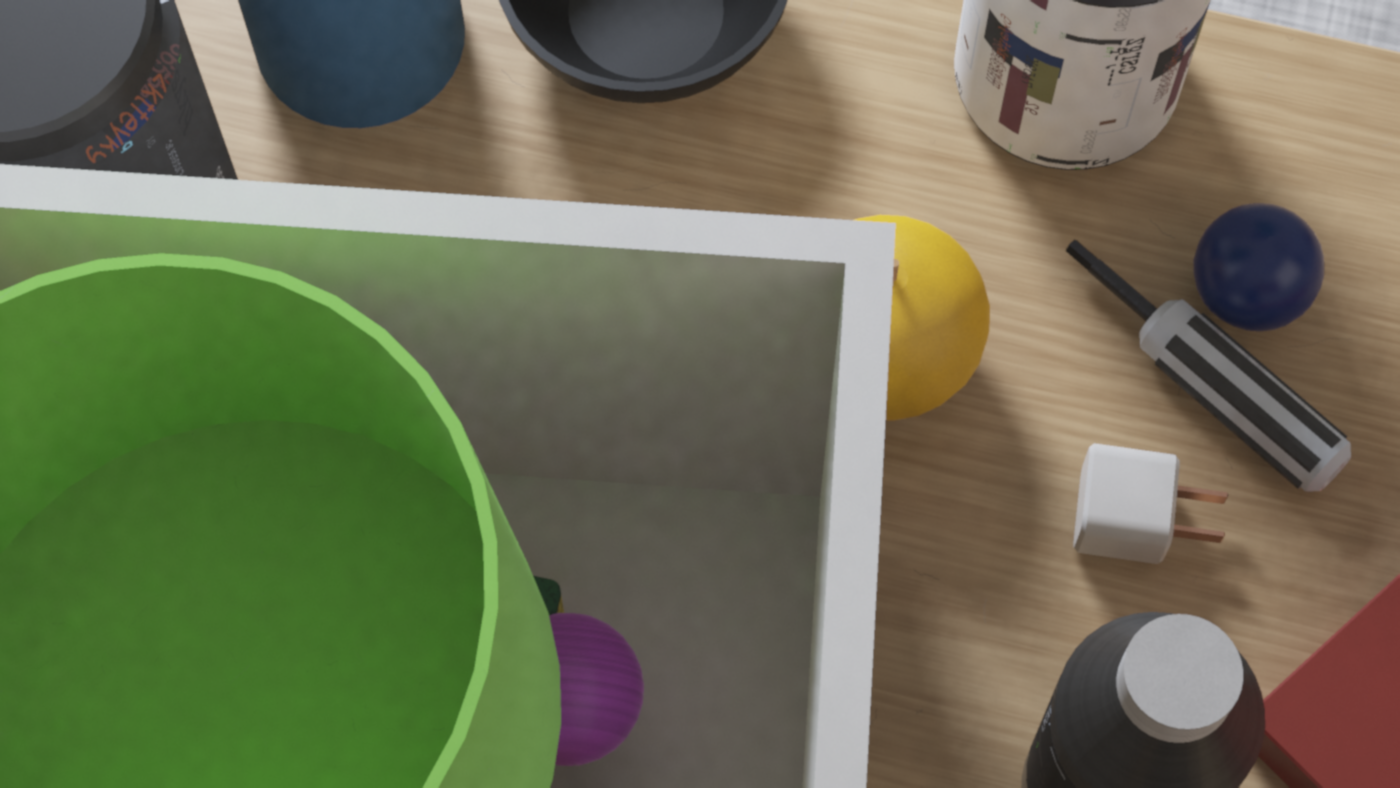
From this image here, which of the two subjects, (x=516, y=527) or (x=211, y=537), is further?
(x=516, y=527)

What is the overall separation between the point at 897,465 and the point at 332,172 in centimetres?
20.6

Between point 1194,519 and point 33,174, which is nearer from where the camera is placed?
point 33,174

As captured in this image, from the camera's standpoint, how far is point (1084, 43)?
2.597ft

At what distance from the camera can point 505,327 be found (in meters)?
0.722

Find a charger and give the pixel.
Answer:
(1134, 505)

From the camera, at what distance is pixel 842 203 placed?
0.865 meters

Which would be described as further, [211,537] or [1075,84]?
[1075,84]

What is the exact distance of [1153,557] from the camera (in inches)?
31.84

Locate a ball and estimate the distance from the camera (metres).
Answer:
(1258, 267), 0.815 metres

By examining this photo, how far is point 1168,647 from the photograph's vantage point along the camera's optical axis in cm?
68.0

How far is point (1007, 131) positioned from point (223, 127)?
0.832 feet

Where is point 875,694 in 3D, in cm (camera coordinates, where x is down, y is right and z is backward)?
(9.0, 5.2, -80.3)

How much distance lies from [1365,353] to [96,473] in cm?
39.4

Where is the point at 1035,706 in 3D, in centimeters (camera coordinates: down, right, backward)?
(9.3, 10.0, -80.1)

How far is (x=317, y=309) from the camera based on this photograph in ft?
2.024

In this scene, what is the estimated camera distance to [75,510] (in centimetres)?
70.0

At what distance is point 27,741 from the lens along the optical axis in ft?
2.222

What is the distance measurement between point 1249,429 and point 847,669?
23.8cm
